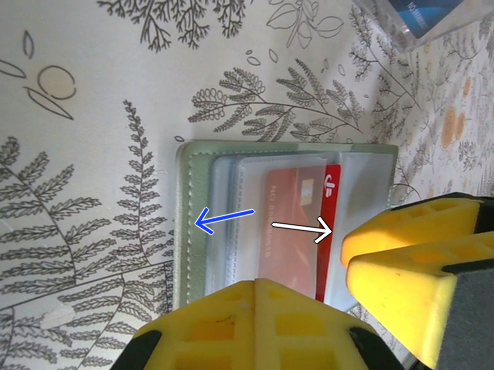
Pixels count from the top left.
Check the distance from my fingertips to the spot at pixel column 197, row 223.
29mm
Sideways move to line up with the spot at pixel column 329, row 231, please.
36mm to the right
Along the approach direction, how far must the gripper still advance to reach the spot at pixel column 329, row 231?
52mm
